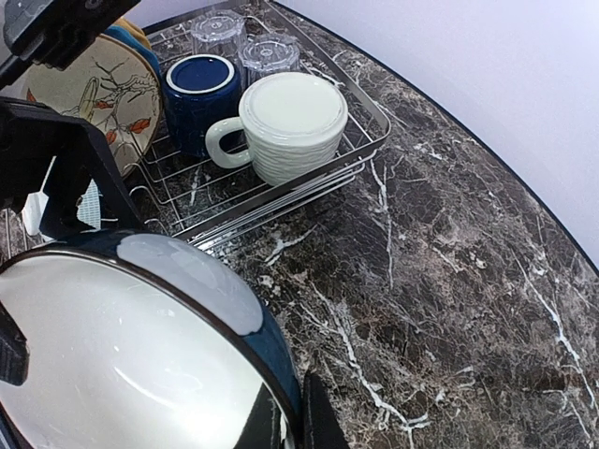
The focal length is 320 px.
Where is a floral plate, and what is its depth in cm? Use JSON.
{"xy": [103, 94], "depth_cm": 26.9}
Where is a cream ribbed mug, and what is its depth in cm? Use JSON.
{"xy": [291, 125], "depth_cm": 26.7}
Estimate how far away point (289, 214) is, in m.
0.357
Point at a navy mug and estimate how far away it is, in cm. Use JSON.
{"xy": [198, 94], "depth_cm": 27.8}
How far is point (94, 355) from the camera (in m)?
0.089
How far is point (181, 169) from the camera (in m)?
0.374
